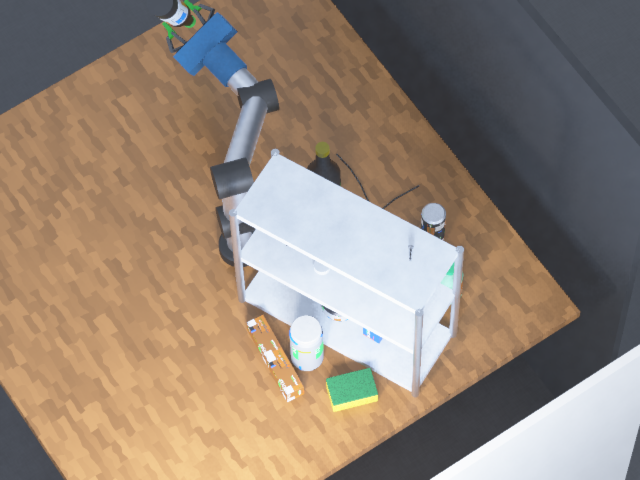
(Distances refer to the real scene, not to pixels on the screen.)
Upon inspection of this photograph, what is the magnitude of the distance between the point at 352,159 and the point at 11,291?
0.82m

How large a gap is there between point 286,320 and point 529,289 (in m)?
0.54

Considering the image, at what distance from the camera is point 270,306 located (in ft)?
17.54

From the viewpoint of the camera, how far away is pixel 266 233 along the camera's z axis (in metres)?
5.00

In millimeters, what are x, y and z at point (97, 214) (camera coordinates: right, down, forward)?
(-500, -57, 5474)

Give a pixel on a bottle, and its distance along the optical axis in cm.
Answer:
[172, 12], 529.7 cm

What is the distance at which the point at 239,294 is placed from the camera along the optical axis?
5.33 m

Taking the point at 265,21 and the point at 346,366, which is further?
the point at 265,21

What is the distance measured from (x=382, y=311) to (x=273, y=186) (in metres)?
0.36

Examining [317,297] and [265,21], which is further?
[265,21]

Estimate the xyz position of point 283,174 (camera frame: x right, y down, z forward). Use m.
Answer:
(-0.076, -0.136, 5.041)

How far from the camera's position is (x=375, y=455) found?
6.20 m

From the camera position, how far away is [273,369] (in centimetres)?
525.4

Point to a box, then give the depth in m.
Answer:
(275,358), 5.265 m

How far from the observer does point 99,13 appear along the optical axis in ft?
22.34

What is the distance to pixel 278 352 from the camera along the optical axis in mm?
5272

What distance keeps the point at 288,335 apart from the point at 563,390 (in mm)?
1097

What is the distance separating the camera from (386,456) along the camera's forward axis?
6201 mm

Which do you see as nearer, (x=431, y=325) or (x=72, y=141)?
(x=431, y=325)
